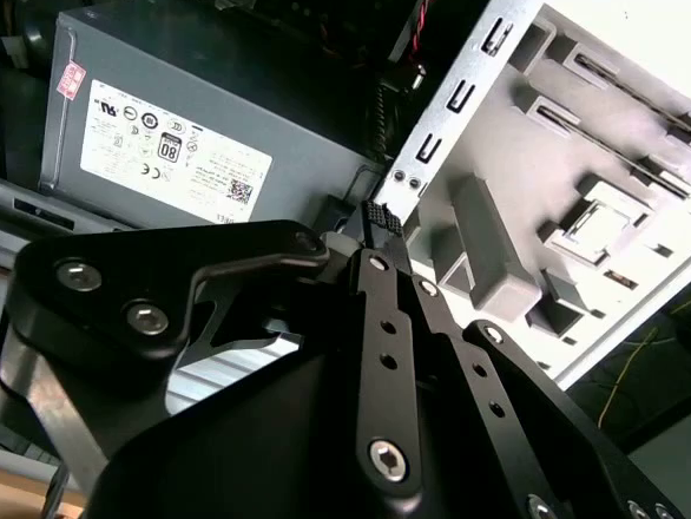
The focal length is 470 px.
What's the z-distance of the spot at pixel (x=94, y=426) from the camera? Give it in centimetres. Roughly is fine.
approx. 6 cm
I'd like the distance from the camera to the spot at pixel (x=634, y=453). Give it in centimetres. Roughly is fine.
approx. 179 cm
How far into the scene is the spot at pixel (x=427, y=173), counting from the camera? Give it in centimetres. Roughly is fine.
approx. 19 cm
